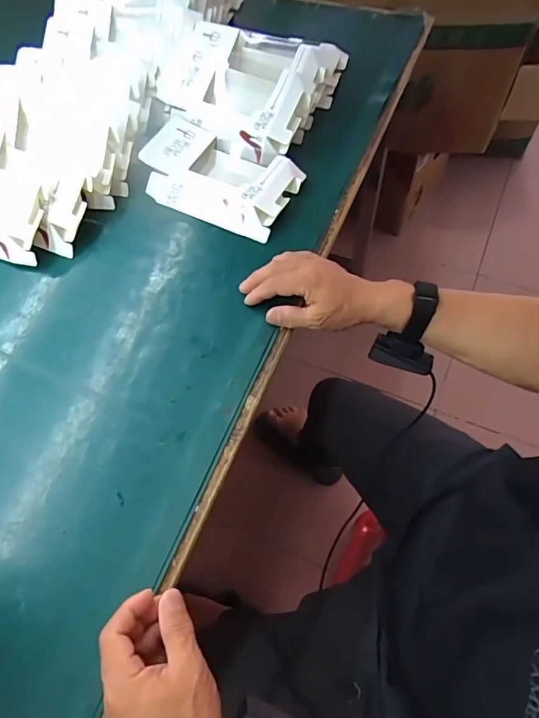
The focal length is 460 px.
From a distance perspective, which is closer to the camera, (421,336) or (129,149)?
(421,336)

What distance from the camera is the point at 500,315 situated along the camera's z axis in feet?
1.53

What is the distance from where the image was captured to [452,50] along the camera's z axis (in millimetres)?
1045

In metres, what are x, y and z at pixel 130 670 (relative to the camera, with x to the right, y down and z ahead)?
(-0.102, 0.228, 0.335)

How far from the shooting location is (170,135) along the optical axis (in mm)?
635

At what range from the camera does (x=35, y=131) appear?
621 mm

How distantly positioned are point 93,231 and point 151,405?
0.914ft

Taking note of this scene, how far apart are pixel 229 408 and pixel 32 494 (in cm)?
21.6

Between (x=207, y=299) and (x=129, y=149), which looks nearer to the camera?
(x=207, y=299)

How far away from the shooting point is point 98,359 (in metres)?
0.52

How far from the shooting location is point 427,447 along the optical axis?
647 mm

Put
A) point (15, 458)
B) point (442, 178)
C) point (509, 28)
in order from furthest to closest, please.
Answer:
point (442, 178), point (509, 28), point (15, 458)

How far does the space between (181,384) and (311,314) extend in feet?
0.53

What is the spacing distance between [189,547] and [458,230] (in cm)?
173.1

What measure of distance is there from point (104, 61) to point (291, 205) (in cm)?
37.1

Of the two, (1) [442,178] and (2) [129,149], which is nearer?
(2) [129,149]

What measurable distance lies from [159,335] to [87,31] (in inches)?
20.47

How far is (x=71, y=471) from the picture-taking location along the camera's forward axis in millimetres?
470

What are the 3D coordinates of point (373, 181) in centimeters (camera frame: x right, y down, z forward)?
(32.3, -55.1, 141.3)

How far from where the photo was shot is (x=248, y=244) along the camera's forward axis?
584mm

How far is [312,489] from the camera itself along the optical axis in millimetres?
1175

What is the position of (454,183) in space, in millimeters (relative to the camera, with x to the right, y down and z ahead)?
(653, -619, 1611)

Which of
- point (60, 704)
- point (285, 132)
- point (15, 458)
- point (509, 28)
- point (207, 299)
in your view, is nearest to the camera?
point (60, 704)
